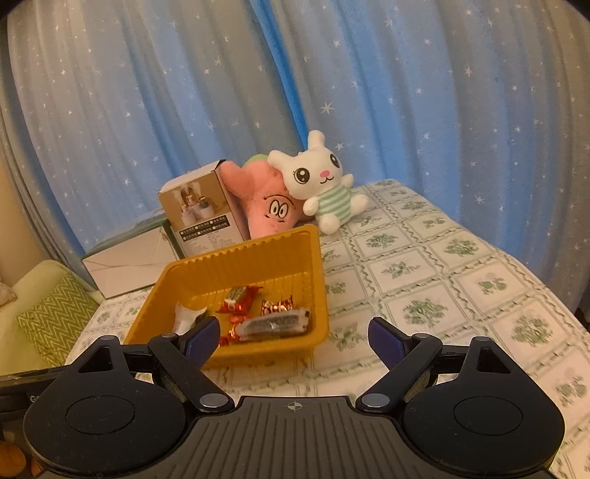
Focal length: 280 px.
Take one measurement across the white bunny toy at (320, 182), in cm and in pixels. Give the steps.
Real size ≈ 15.7 cm
Opposite edges: (299, 153), (347, 220)
Size in pixels = √((347 − 299)² + (220 − 153)²) = 82 px
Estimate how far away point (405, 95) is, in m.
0.599
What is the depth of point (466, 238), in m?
0.371
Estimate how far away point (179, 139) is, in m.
0.782
